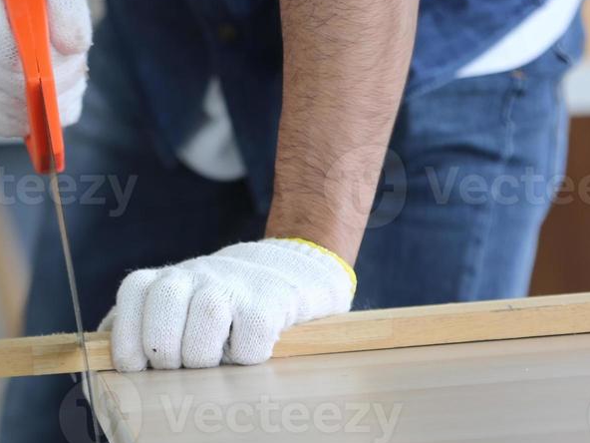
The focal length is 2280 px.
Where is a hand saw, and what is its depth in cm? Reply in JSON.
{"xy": [48, 164], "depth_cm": 131.7}
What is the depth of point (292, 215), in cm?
130.8
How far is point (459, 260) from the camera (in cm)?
146.9
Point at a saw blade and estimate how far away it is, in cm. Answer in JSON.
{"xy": [91, 409], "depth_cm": 147.7}
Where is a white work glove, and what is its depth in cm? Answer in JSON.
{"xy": [224, 303], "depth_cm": 122.2}
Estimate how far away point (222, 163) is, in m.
1.591
